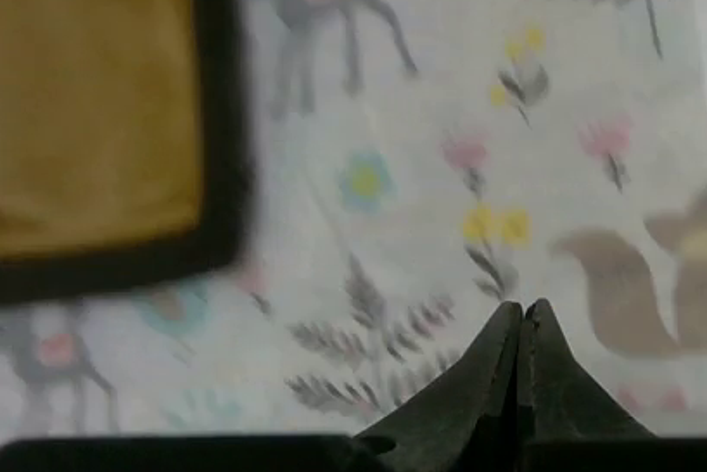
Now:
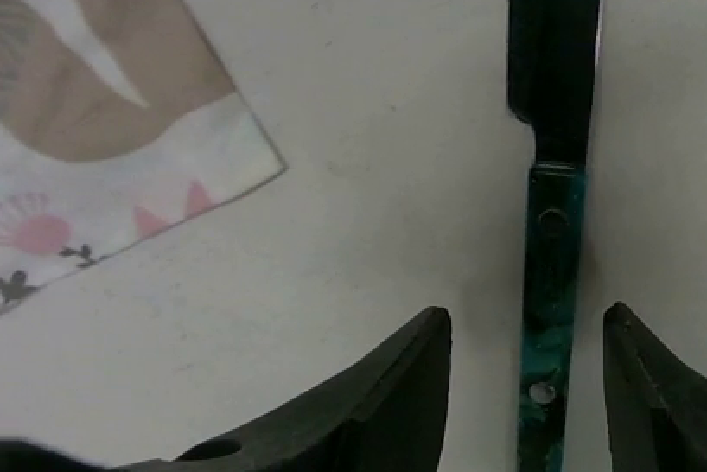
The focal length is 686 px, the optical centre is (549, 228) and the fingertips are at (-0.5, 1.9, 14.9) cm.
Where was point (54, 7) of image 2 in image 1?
[661, 278]
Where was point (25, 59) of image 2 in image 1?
[622, 294]
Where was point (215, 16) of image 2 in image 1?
out of view
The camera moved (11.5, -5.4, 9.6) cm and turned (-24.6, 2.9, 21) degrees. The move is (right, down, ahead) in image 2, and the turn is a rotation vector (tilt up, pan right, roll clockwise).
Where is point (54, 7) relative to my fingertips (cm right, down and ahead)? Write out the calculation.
In image 1: (661, 278)
Lens distortion: small
With the camera's turn undone = (661, 278) rotated by (24.6, -2.9, -21) degrees = (587, -62)
Shift in x = 587 − 54 = 533 px
Pixels from centre = 587 − 549 = 38 px
Depth = (focal length × move right − pixels from centre × move ahead) ÷ shift = (686 × 11.5 − 38 × 9.6) ÷ 533 = (7889 − 364.8) ÷ 533 = 7524.2 ÷ 533 = 14.1 cm
Right of the camera = (x − centre x) × depth ÷ focal length = (54 − 549) × 14.1 ÷ 686 = -10.2 cm
Down from the camera = (y − centre y) × depth ÷ focal length = (7 − 228) × 14.1 ÷ 686 = -4.5 cm
From the fingertips = (right, down, depth) − fingertips = (-10.2, -4.5, 14.1) − (-0.5, 1.9, 14.9) = (-9.7, -6.4, -0.8) cm
If I closed now, would that point be between the fingertips? no
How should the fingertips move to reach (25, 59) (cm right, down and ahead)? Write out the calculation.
In image 1: (622, 294)
Lens distortion: small
With the camera's turn undone = (622, 294) rotated by (24.6, -2.9, -21) degrees = (554, -29)
Shift in x = 554 − 25 = 529 px
Pixels from centre = 554 − 549 = 5 px
Depth = (focal length × move right − pixels from centre × move ahead) ÷ shift = (686 × 11.5 − 5 × 9.6) ÷ 529 = (7889 − 48) ÷ 529 = 7841 ÷ 529 = 14.8 cm
Right of the camera ≈ -11.5 cm
Down from the camera ≈ -3.7 cm
From the fingertips = (right, down, depth) − fingertips = (-11.5, -3.7, 14.8) − (-0.5, 1.9, 14.9) = (-11.0, -5.6, -0.1) cm
If I closed now, would that point be between the fingertips? no
